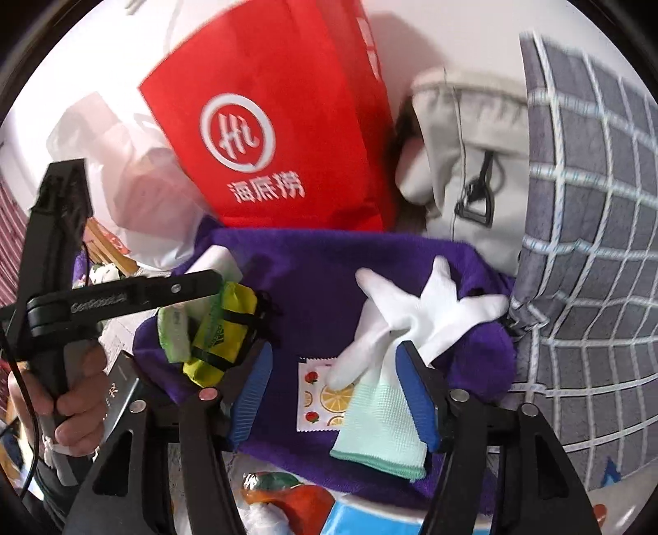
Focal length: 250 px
Input: Of the two, point 225,194 and point 480,443, which is closest to the camera? Return JSON.
Output: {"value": "point 480,443"}
Input: Is point 347,326 in front of point 322,136, as seen from the camera? Return JSON.
Output: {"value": false}
Input: At what distance from the camera does point 301,385 appear in inches? Return JSON.
Output: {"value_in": 7.5}
Input: What's the camera's distance to point 281,91 in inches? Return JSON.
Output: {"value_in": 6.0}
Input: What's the as-the-crow-flies distance from point 453,352 to point 347,326 in inches? Return JSON.
Output: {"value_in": 3.8}
Input: depth from camera for point 453,352
Give it in inches. Return JSON.
Output: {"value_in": 6.0}
Input: Q: distance between point 281,91 and point 301,385 in inches? Return JSON.
Output: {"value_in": 9.2}
